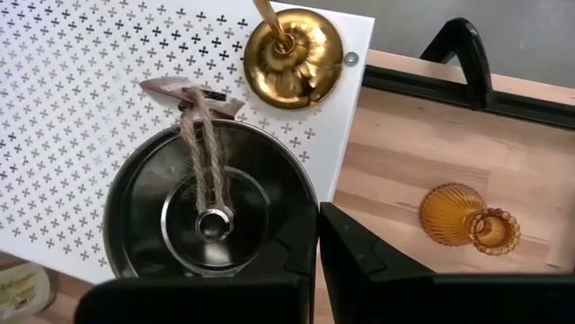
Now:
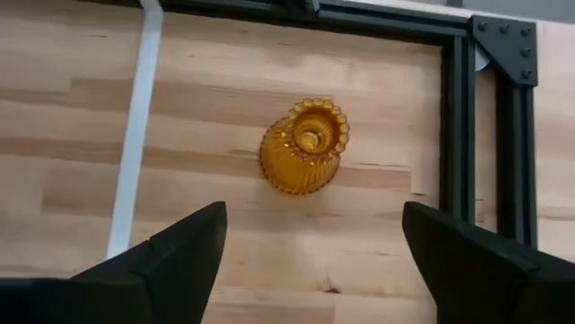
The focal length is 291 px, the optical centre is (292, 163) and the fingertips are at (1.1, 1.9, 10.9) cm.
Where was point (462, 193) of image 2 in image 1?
out of view
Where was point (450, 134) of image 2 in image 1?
out of view
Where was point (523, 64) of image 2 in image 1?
out of view
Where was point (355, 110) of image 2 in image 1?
[507, 186]
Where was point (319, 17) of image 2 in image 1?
[493, 108]
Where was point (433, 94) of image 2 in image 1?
out of view
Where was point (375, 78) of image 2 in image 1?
[530, 161]
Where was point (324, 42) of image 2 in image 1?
[491, 125]
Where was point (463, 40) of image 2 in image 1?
out of view
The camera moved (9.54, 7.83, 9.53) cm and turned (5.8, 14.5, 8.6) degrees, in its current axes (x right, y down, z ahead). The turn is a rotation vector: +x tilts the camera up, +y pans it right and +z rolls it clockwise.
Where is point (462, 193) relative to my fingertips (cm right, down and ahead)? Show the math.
In image 1: out of view, so can't triangulate
Depth ≈ 24.9 cm
Right of the camera ≈ 14.7 cm
Down from the camera ≈ 2.6 cm
Offset = (right, down, depth) - fingertips = (14.7, 2.6, 24.9) - (1.1, 1.9, 10.9) = (13.6, 0.7, 14.0) cm
Would the fingertips close on that exact spot? no
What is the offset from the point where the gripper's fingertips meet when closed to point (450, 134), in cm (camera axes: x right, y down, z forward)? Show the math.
In image 1: out of view, so can't triangulate
Depth ≈ 25.5 cm
Right of the camera ≈ 14.0 cm
Down from the camera ≈ -2.5 cm
Offset = (right, down, depth) - fingertips = (14.0, -2.5, 25.5) - (1.1, 1.9, 10.9) = (12.9, -4.4, 14.6) cm
Would the fingertips close on that exact spot? no
